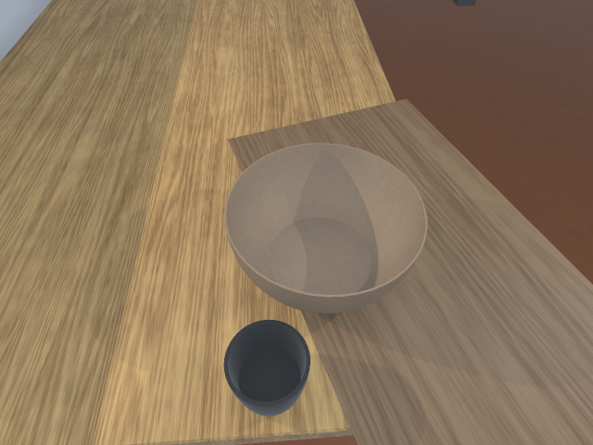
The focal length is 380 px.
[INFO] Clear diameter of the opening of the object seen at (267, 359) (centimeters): 6.5
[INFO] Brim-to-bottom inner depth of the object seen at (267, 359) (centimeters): 4.5
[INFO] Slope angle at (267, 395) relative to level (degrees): 0
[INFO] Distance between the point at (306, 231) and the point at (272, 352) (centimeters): 15.4
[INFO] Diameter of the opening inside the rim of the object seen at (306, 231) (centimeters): 19.3
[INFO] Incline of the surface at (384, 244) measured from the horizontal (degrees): 52
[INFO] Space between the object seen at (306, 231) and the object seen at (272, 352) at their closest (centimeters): 1.6
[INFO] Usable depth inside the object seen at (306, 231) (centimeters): 8.6
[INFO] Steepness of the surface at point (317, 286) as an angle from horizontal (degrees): 0
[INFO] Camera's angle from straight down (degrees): 39
